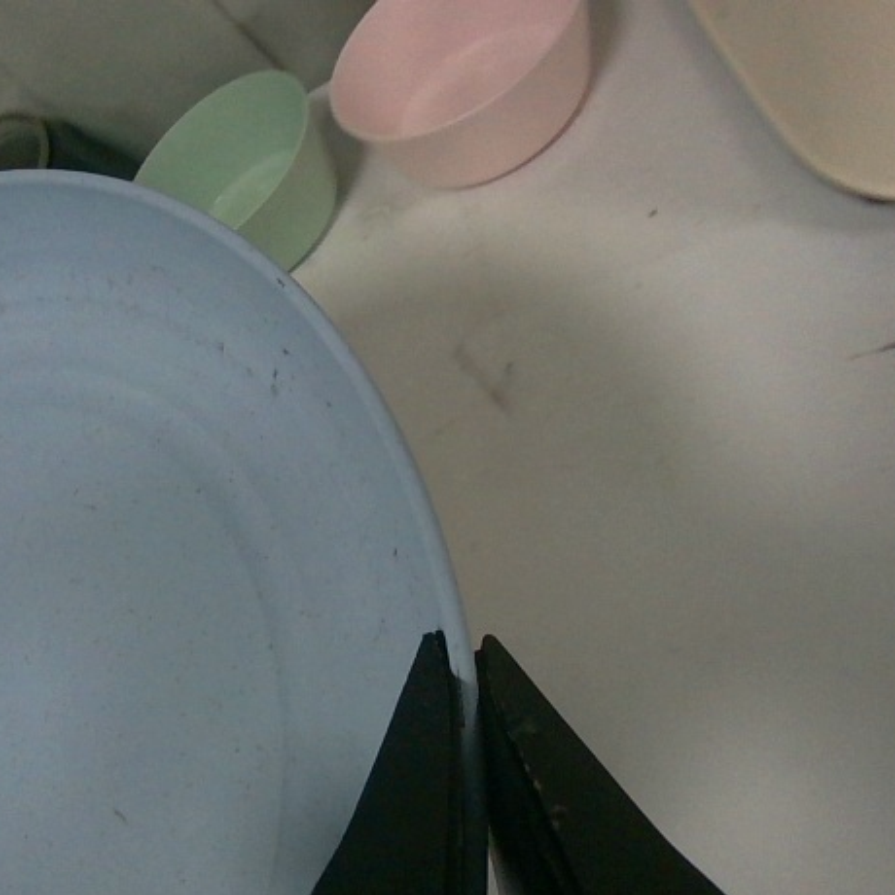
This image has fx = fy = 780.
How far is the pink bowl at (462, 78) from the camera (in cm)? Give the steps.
Real size ≈ 11.4 cm
Opposite edges: (329, 94), (586, 94)
Size in the image = 586 − 329 = 257 px
Distance = focal length × real size ÷ size in the image = 780 × 11.4 ÷ 257 = 34.6 cm
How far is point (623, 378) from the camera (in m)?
0.266
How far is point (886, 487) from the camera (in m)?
0.211
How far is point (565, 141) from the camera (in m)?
0.325
